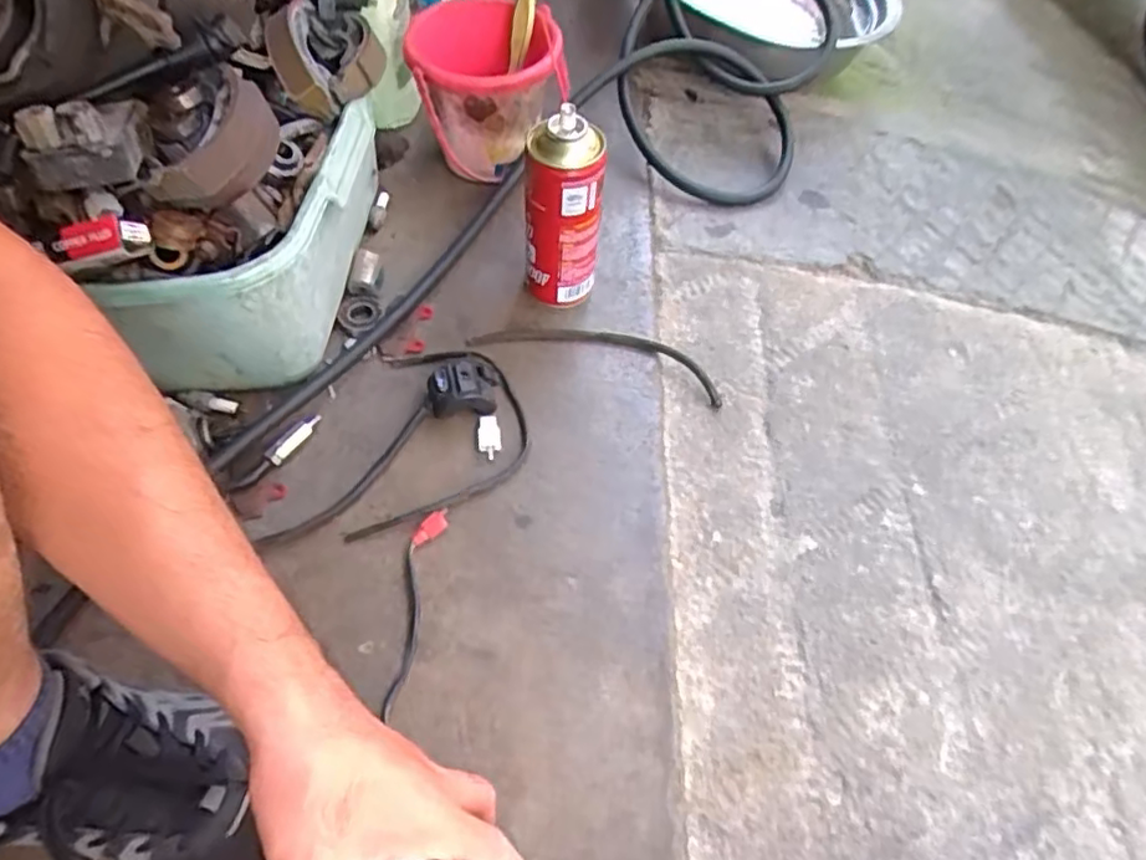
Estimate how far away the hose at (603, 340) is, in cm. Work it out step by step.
Opposite edges: (472, 338), (722, 400)
Physical size ~ 23.2 cm
Size in the image = sqrt((722 - 472)**2 + (400 - 338)**2) = 258 px
Focal length ~ 730 px
Distance from the camera = focal length * physical size / size in the image = 730 * 23.2 / 258 = 65.6 cm
